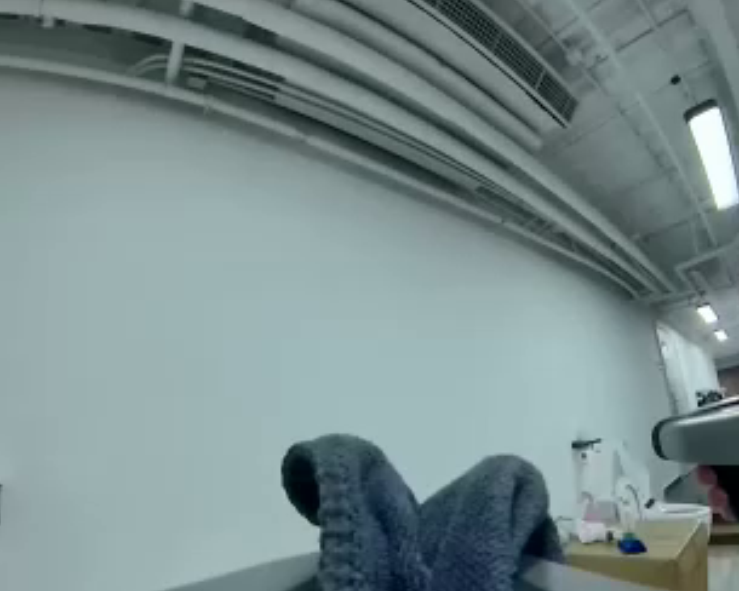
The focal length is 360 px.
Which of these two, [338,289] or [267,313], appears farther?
[338,289]

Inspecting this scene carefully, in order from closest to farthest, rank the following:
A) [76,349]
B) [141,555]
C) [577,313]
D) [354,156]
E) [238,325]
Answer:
1. [141,555]
2. [76,349]
3. [238,325]
4. [354,156]
5. [577,313]

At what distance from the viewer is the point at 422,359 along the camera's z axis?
156.0 centimetres

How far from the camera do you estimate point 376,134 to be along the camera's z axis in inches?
68.20

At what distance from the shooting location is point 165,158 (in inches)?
50.03

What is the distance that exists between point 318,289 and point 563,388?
1775mm

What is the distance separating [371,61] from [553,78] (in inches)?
34.91

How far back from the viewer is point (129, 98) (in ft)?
4.170

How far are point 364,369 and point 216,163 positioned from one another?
0.975 m

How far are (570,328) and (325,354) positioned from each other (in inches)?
81.36

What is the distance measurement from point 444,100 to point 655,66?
128.7 centimetres

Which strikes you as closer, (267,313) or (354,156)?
(267,313)

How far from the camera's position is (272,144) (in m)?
1.570

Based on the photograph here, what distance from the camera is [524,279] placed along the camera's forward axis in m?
2.337

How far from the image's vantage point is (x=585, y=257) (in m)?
2.784

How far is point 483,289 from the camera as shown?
6.627 ft

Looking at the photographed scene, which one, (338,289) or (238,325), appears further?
(338,289)

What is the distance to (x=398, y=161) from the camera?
6.170 feet

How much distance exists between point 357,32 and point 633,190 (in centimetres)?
246.0

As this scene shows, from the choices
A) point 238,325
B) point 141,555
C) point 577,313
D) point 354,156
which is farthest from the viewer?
point 577,313

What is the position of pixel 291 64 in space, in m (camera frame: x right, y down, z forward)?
(-0.295, -0.859, 1.289)

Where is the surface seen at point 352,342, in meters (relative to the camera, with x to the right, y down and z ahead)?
(-0.067, 0.179, 1.397)

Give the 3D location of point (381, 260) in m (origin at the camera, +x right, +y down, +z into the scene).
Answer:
(0.053, -0.159, 1.657)
